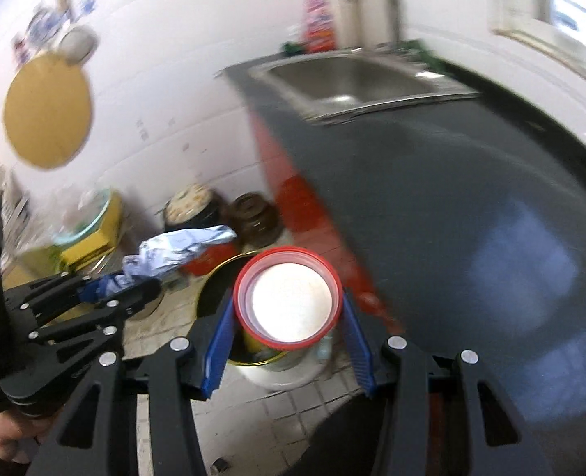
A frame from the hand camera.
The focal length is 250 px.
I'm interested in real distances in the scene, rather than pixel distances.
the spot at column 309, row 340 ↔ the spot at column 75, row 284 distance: 18 cm
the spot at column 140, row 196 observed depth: 100 cm
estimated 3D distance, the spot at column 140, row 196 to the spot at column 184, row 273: 41 cm
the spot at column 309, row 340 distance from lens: 10 cm
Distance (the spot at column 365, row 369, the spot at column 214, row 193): 103 cm
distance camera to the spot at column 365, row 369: 7 cm
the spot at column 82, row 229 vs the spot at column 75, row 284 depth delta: 56 cm
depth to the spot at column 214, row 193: 101 cm
